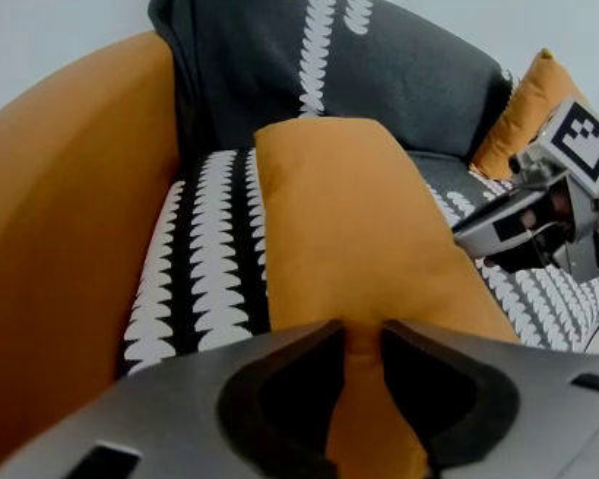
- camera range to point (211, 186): 11 in.
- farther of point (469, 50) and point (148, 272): Point (469, 50).
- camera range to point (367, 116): 14 in.
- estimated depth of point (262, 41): 10 in.
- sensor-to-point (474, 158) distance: 18 in.
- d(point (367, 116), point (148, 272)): 16 in.
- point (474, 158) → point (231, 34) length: 25 in.
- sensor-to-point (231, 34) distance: 9 in.
